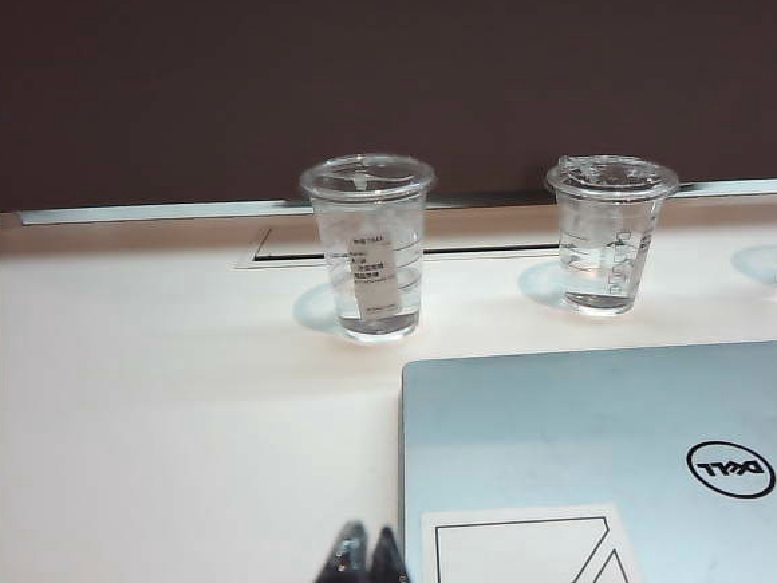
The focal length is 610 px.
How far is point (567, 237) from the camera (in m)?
0.472
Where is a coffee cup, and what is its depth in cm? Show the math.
Position in the image: (610, 232)
Edge pixels: (612, 156), (612, 315)
Size in pixels = 315 - 156 = 159 px
True size ≈ 12.7 cm
Depth = focal length × true size / size in pixels = 610 × 12.7 / 159 = 48.7 cm
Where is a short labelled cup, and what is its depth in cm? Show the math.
Position in the image: (369, 245)
Edge pixels: (367, 154), (367, 341)
Size in pixels = 341 - 154 = 187 px
True size ≈ 14.0 cm
Depth = focal length × true size / size in pixels = 610 × 14.0 / 187 = 45.7 cm
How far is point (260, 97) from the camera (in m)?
0.650
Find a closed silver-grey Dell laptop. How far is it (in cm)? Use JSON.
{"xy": [620, 440], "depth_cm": 32.6}
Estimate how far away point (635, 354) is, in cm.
39.6
